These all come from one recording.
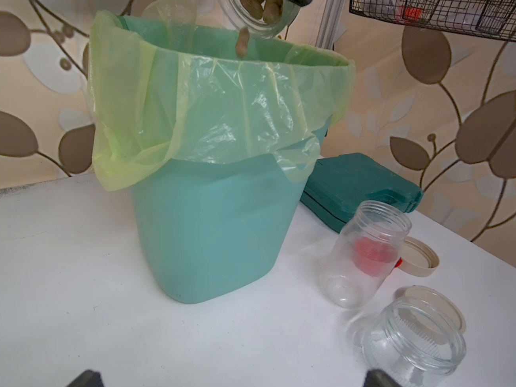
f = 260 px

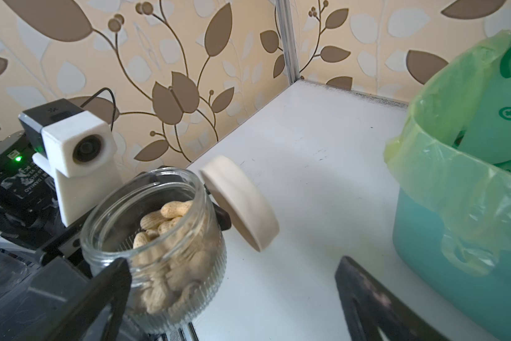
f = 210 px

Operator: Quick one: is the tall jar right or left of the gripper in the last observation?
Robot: Left
